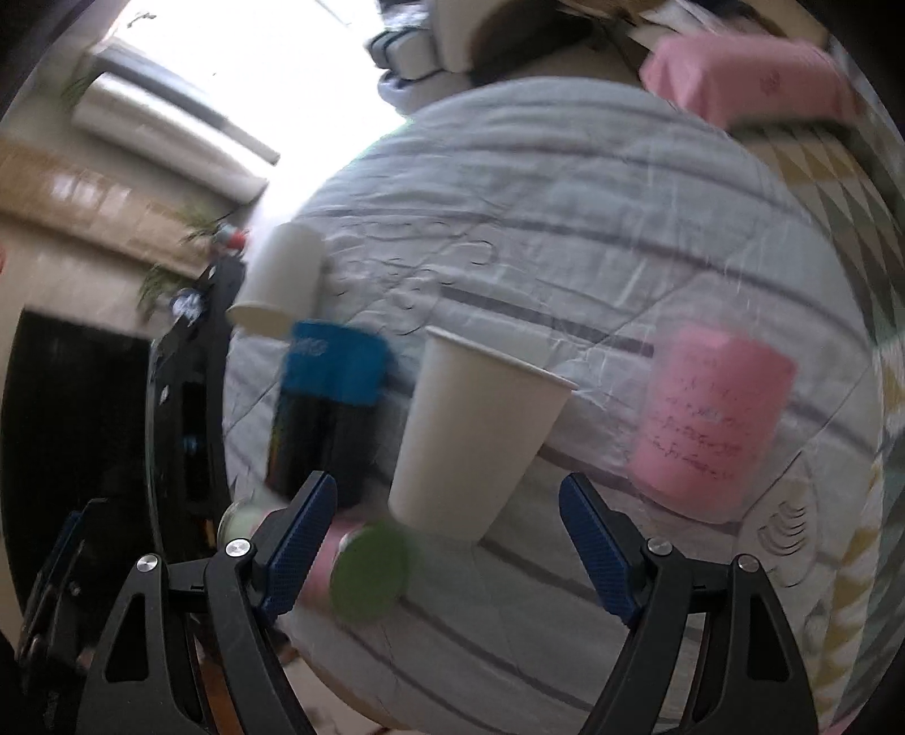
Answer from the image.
Input: Distance between the striped cloth at x=544, y=220 and the white paper cup at x=485, y=409 please
Reply in plain English.
Output: About 14 cm.
Input: From the camera's point of view, is the pink cup at x=718, y=394 or the white paper cup at x=485, y=409 farther away? Reply in plain English.
Output: That's the white paper cup.
Input: Planning a pinch grasp on the white paper cup at x=485, y=409: how wide is it? Reply in plain English.
Output: Around 6 cm across.
